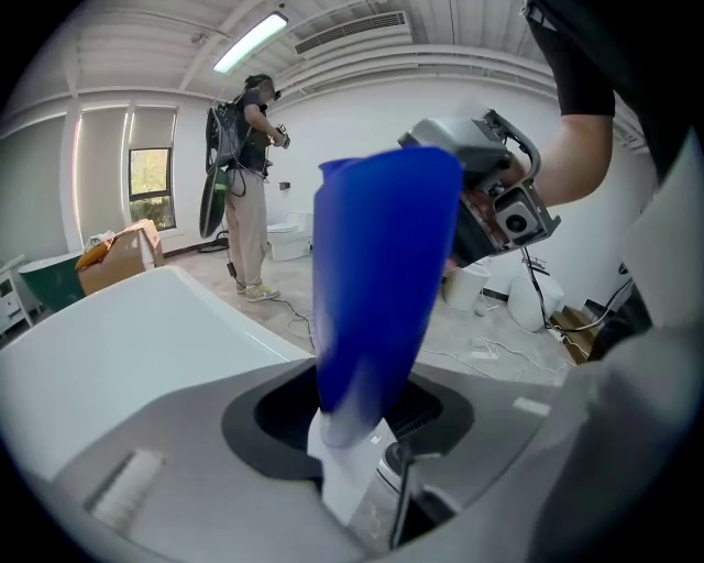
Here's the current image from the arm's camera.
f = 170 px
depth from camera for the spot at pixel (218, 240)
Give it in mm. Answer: 2579
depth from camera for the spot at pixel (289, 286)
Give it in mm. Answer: 1543
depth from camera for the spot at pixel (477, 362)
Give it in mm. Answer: 826
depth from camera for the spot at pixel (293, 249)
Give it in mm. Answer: 2221
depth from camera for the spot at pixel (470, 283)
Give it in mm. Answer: 1231
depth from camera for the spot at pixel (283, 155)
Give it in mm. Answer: 2368
